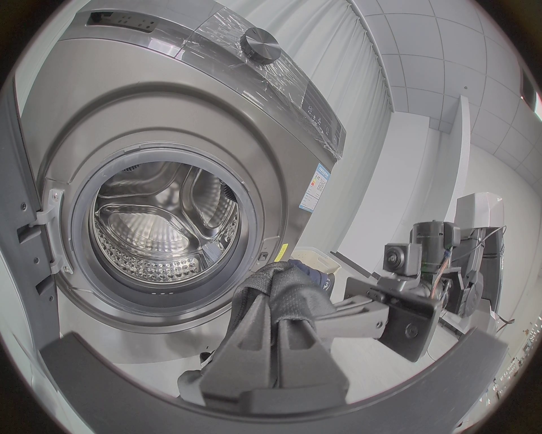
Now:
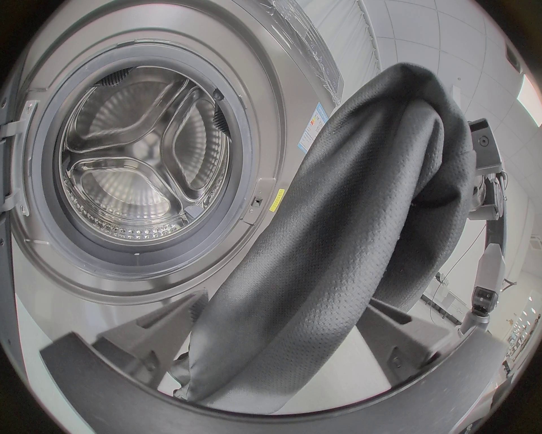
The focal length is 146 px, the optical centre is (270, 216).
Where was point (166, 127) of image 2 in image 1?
[184, 179]
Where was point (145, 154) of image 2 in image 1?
[166, 198]
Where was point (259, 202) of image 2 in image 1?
[265, 256]
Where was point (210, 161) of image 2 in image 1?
[223, 205]
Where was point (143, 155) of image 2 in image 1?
[164, 199]
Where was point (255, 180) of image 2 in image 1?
[260, 241]
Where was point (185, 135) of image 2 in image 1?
[202, 180]
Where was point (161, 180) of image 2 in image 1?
[180, 222]
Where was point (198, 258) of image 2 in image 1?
[213, 300]
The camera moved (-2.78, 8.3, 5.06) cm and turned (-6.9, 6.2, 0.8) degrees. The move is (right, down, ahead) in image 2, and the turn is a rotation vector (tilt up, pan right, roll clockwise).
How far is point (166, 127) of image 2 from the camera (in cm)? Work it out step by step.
Match in image 1: (184, 179)
Lens distortion: too large to triangulate
Depth by eye: about 31.2 cm
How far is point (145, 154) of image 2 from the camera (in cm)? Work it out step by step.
Match in image 1: (166, 198)
Lens distortion: too large to triangulate
Depth by eye: about 31.5 cm
